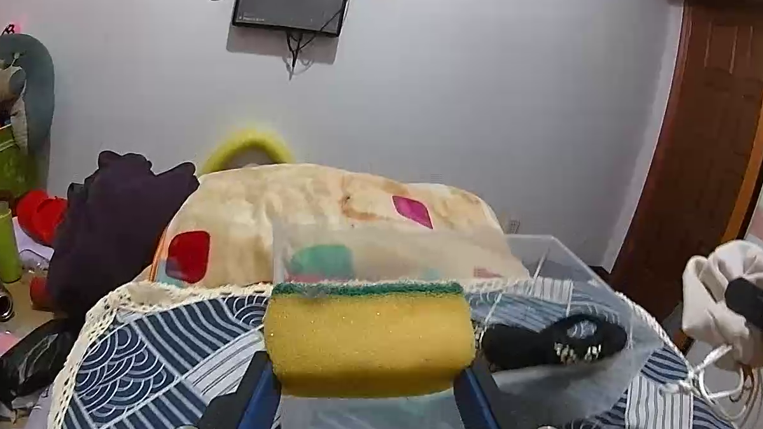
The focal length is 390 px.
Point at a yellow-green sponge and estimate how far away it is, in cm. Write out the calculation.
Location: (405, 337)
Edge pixels: (265, 340), (473, 338)
Size in pixels = √((473 - 265)² + (340 - 338)²) = 208 px
Actual size ≈ 6.2 cm
Depth = focal length × actual size / size in pixels = 390 × 6.2 / 208 = 11.6 cm
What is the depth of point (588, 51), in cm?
153.6
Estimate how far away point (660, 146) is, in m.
1.799
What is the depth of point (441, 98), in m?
1.523
